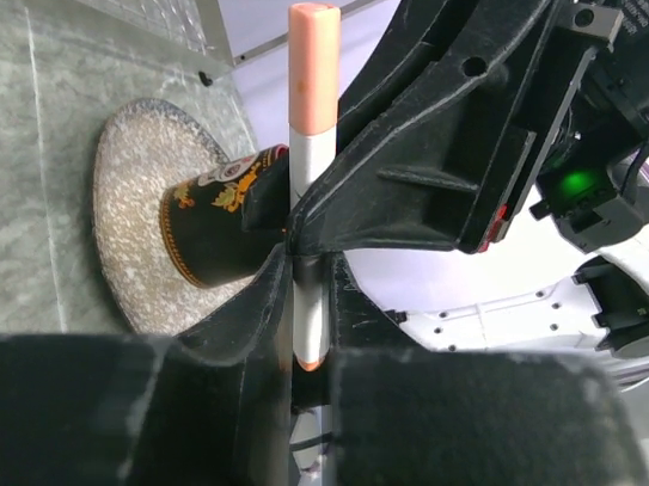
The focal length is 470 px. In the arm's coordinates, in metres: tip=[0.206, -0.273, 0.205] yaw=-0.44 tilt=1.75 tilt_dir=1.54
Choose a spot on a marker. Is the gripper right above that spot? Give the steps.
Marker: at (314, 23)
Going straight down, the gripper lands at: (314, 257)
Gap right in the picture ≈ -0.064 m
Gap up in the picture ≈ -0.010 m (measured in the arm's xy plane; from this camera angle, the point appears above the landing spot)
Picture right, in the arm's axes = (cos(yaw), sin(yaw)) = (cos(-0.44), sin(-0.44)) = (0.905, -0.426)
Picture up, in the arm's axes = (-sin(yaw), cos(yaw)) = (0.426, 0.905)
Move = gap right × picture right + gap up × picture up = -0.064 × (0.905, -0.426) + (-0.010) × (0.426, 0.905) = (-0.062, 0.018) m
Goal = tip + move = (0.206, -0.273) + (-0.062, 0.018) = (0.144, -0.255) m
Length of the move = √((-0.062)² + 0.018²) = 0.065 m
Lined up (within 0.02 m)? 0.065 ≥ 0.02, so no
